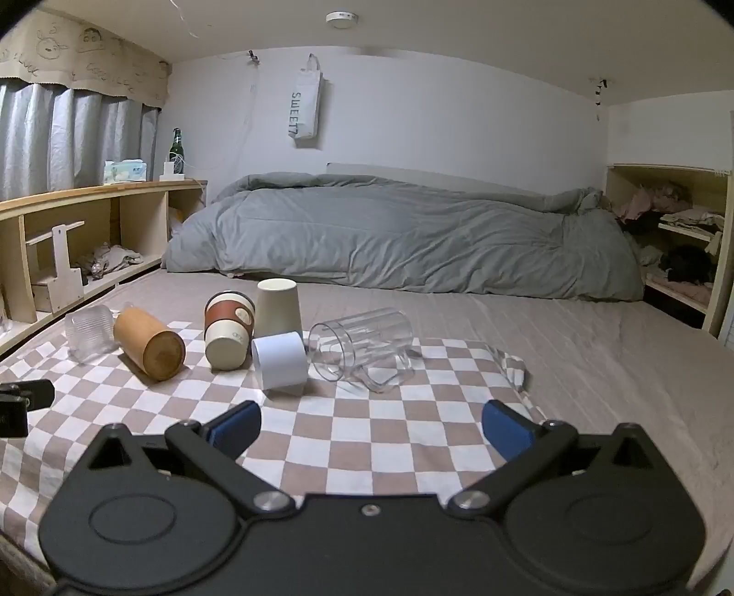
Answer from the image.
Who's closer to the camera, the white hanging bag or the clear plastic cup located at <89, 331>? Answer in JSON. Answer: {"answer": "clear plastic cup"}
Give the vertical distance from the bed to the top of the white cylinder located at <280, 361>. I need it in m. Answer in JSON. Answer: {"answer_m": 0.152}
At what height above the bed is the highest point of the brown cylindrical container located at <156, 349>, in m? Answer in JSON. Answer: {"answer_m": 0.166}
